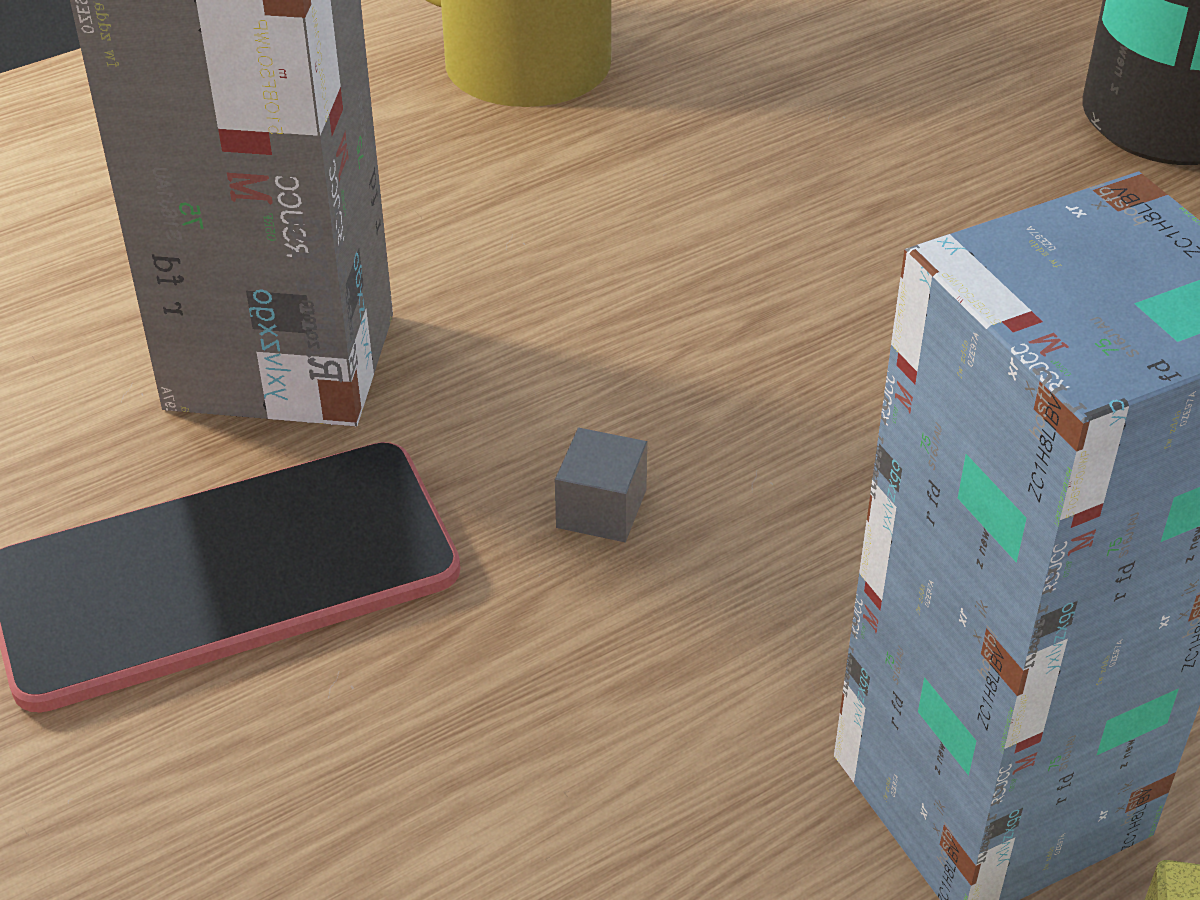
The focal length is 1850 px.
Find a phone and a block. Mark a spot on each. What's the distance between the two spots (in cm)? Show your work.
Phone: at (217, 574), depth ≈ 62.4 cm
Block: at (601, 484), depth ≈ 63.1 cm
Gap in the image plane ≈ 13.3 cm
Depth gap = 63.1 - 62.4 = 0.7 cm
Distance = sqrt(gap in the image plane^2 + depth gap^2) = sqrt(13.3^2 + 0.7^2) = 13.3 cm
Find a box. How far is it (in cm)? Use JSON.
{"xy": [1033, 544], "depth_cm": 43.0}
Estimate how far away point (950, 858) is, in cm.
52.4
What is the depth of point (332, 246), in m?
0.63
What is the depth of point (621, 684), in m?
0.60
